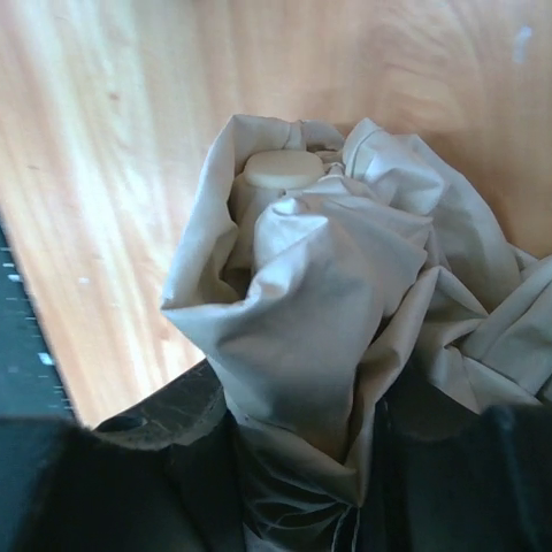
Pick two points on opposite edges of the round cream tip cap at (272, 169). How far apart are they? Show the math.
Physical size ≈ 1.6 cm
Edges: (244, 169), (323, 169)
Size in the image = 323 − 244 = 79 px
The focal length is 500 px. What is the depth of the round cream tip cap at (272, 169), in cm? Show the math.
Distance from the camera = focal length × physical size / size in the image = 500 × 1.6 / 79 = 10.1 cm
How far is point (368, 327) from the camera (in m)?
0.081
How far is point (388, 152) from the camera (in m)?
0.096
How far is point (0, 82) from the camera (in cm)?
16.9
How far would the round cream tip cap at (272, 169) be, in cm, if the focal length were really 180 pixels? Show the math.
Distance from the camera = focal length × physical size / size in the image = 180 × 1.6 / 79 = 3.6 cm
